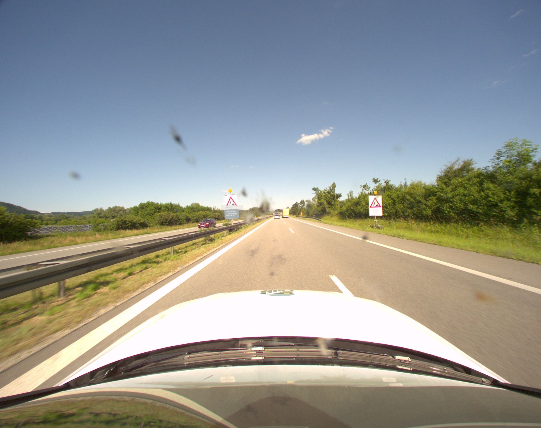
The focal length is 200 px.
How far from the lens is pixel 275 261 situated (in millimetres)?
6463

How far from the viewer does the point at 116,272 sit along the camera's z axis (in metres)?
5.53

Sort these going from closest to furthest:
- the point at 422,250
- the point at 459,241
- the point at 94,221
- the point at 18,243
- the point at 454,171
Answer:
the point at 422,250 → the point at 459,241 → the point at 454,171 → the point at 18,243 → the point at 94,221

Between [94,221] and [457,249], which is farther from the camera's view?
[94,221]

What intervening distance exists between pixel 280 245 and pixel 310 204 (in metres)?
64.9

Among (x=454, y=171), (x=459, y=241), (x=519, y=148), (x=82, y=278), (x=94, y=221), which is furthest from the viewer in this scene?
(x=94, y=221)

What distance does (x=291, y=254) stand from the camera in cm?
750

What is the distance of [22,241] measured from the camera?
21.1 meters

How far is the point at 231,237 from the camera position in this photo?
13.3 meters

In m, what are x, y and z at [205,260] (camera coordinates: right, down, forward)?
(-2.26, 1.56, 6.69)

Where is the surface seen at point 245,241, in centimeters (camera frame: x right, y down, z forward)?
(-166, 160, 1162)

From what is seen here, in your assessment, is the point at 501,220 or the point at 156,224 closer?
the point at 501,220

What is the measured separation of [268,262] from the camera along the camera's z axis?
251 inches

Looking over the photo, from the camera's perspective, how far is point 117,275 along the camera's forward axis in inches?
200

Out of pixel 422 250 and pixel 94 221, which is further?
pixel 94 221

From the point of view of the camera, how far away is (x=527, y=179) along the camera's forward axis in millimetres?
10302

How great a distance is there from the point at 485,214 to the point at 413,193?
8.33 m

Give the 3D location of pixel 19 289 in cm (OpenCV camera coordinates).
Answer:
(-371, 110, 295)

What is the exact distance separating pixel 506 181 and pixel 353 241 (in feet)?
30.9

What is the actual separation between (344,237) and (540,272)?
8.20 m

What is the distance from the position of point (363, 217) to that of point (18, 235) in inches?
1537

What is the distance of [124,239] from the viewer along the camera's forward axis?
57.4ft

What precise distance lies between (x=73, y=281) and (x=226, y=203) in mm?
14474
